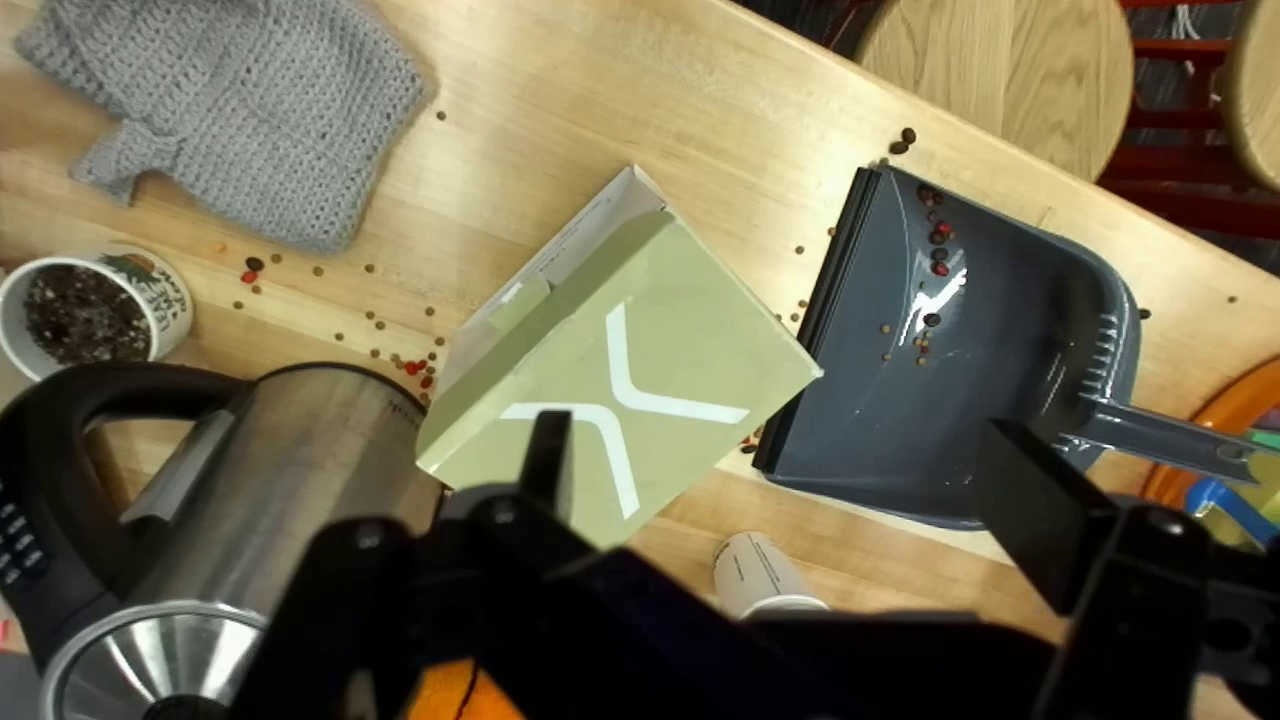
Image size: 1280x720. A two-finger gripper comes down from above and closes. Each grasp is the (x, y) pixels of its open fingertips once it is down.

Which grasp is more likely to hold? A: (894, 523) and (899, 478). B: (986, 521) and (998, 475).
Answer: A

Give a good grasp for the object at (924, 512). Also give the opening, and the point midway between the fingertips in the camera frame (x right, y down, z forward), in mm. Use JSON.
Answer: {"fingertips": [[889, 525], [907, 475]], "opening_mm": 41, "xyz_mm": [187, 102, 534]}

